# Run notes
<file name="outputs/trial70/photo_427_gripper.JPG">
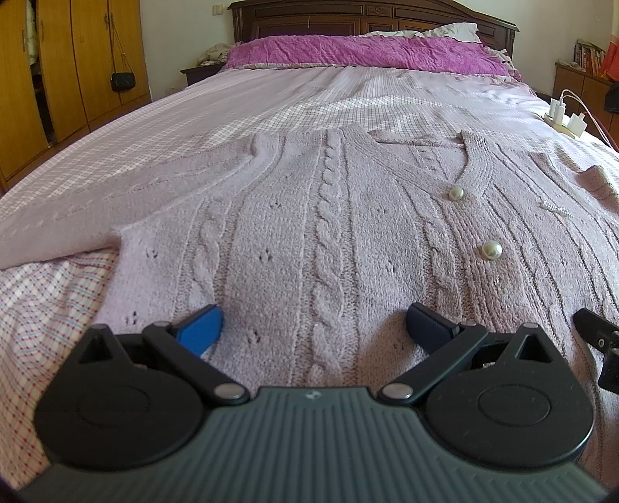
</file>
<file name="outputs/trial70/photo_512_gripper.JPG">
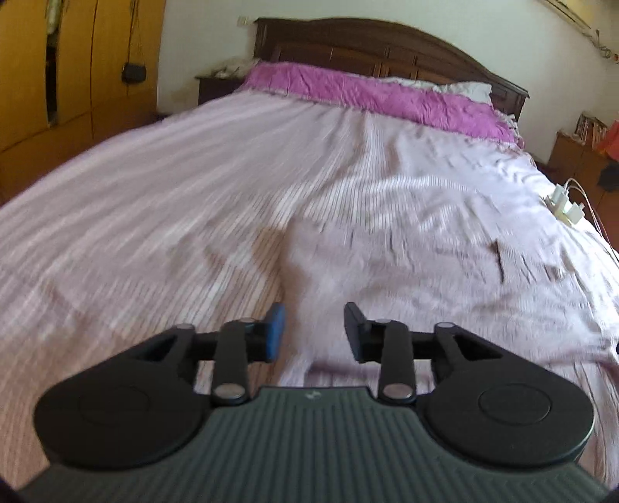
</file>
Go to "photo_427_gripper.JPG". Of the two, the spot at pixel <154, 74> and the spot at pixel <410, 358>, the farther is the spot at pixel <154, 74>.
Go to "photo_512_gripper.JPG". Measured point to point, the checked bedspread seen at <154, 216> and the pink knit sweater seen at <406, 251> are 31.6cm apart.
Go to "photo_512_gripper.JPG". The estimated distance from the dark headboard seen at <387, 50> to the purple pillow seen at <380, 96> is 72.4cm.
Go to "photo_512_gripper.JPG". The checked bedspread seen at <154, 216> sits 32.0cm from the camera.
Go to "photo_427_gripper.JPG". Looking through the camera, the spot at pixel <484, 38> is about 150.5cm away.
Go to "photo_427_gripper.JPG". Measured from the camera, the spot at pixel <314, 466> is 4.0cm away.
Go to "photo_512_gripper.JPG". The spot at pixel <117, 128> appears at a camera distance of 178.3cm.
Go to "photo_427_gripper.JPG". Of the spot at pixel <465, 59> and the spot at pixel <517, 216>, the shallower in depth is the spot at pixel <517, 216>.
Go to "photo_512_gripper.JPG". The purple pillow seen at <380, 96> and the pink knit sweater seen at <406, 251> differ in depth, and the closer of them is the pink knit sweater.
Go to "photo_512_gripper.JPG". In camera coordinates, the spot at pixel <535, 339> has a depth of 23.0cm.
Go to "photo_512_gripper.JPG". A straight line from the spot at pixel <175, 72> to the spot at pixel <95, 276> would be 257.0cm long.
